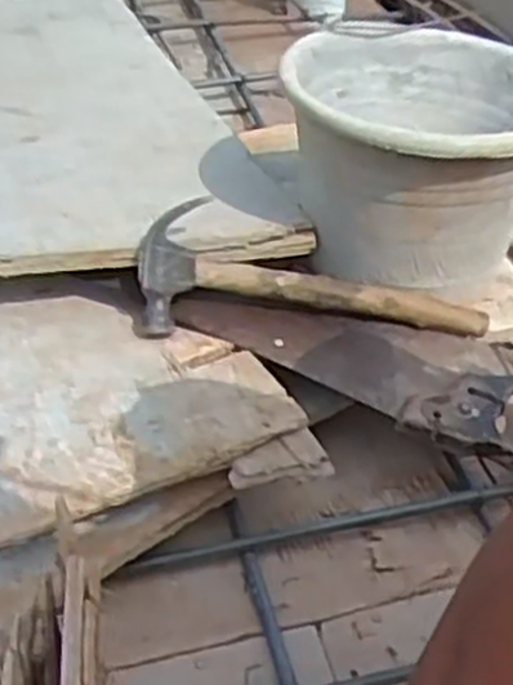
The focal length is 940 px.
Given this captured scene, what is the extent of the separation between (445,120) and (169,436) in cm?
42.8

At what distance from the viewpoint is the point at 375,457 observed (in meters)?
0.71

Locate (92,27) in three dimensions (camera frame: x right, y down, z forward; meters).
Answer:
(-0.207, -0.395, 1.214)

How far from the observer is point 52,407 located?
617 millimetres

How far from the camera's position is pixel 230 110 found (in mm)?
1260

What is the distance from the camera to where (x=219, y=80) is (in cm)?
130.4

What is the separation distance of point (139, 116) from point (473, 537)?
21.06 inches

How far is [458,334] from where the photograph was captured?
0.73 meters

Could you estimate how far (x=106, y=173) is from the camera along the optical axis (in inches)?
31.25

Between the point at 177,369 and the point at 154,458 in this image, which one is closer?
the point at 154,458

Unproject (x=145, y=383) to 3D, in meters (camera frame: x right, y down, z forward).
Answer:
(-0.076, 0.028, 0.643)

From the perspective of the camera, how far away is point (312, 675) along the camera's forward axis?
57.3 centimetres

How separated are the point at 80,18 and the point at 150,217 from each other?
613mm

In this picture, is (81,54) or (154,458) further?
(81,54)

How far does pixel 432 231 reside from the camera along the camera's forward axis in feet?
2.27

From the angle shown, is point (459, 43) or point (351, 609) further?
point (459, 43)

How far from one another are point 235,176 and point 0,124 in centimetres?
23.6

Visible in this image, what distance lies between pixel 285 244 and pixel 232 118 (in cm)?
53.4

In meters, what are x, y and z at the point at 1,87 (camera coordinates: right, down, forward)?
(-0.257, -0.257, 0.971)

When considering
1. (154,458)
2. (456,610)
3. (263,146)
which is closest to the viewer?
(456,610)

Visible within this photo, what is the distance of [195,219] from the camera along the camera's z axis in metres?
0.72

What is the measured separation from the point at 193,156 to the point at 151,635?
1.424 ft

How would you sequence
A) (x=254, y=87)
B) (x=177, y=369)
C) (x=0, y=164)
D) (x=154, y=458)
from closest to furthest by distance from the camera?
(x=154, y=458)
(x=177, y=369)
(x=0, y=164)
(x=254, y=87)
